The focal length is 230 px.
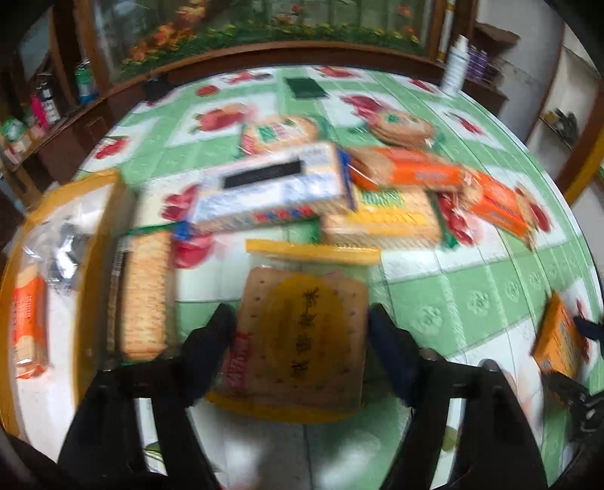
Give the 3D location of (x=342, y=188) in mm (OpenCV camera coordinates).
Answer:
(24, -34, 127)

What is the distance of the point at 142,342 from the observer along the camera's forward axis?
10.1cm

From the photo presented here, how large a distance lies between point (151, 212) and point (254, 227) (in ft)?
0.330

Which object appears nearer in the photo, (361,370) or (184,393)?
(184,393)

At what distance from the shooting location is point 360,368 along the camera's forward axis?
9.6 centimetres

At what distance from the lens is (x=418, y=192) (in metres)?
0.155

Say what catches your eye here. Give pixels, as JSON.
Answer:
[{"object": "yellow cardboard box", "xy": [94, 196]}]

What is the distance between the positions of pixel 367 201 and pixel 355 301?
69 millimetres

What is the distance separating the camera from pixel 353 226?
0.139m

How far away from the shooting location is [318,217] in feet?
0.545

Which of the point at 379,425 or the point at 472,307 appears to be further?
the point at 472,307

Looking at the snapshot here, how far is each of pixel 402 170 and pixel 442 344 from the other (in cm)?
11.5

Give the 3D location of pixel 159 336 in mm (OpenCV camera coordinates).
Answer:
(-77, 48, 104)

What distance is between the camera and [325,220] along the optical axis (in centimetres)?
14.1

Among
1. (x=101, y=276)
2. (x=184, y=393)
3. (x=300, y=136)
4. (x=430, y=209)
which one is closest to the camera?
(x=184, y=393)

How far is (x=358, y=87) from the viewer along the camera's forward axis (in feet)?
1.069

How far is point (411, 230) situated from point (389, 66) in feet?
4.053

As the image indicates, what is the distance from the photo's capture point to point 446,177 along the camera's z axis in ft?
0.482
